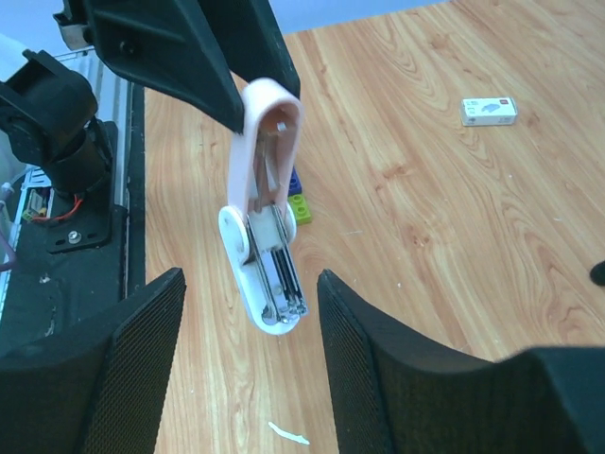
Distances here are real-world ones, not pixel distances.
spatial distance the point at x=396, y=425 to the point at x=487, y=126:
50.0 centimetres
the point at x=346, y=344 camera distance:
10.2 centimetres
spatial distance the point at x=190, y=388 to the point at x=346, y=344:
27.6 centimetres
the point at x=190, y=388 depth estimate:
33.4 centimetres
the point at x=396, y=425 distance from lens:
6.4 centimetres
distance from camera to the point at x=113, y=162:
48.2 centimetres
